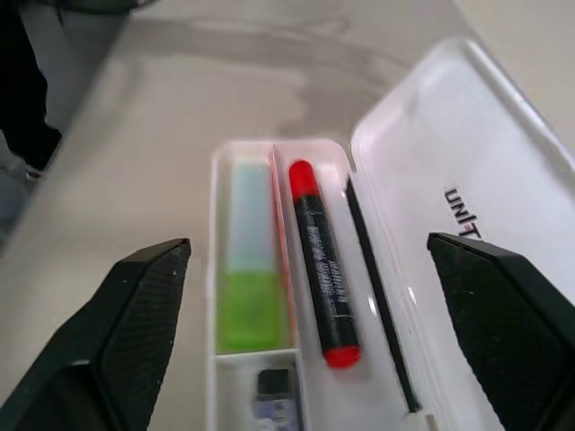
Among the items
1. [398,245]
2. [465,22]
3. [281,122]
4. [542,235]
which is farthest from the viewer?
[465,22]

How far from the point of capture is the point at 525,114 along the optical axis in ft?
0.436

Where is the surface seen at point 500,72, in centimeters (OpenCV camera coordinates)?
(8.8, -5.9, 14.4)

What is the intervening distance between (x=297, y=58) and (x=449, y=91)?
0.621 feet

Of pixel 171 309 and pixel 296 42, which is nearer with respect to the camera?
pixel 171 309

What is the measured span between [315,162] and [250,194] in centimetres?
5.1

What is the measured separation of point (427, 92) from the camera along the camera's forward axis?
0.175 m

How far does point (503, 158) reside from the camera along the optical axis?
13.7 centimetres

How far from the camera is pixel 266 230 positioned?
0.597ft

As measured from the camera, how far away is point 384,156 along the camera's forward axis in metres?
0.192

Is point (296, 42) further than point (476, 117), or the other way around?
point (296, 42)

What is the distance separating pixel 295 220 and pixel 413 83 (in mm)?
95

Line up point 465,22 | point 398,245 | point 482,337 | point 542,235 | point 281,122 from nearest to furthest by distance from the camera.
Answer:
point 482,337 < point 542,235 < point 398,245 < point 281,122 < point 465,22

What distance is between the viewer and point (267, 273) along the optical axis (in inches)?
6.48

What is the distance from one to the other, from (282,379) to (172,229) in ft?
0.341

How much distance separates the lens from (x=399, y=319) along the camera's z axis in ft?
0.516

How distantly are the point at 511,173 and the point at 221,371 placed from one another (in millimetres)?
141

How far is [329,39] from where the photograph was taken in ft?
1.124

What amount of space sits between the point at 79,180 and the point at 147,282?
177mm

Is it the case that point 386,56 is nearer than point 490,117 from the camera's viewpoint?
No

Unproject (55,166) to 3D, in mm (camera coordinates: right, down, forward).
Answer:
(-144, -31, 220)

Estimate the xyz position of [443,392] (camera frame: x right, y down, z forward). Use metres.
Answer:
(0.062, 0.069, 0.138)

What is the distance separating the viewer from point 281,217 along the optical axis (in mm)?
188
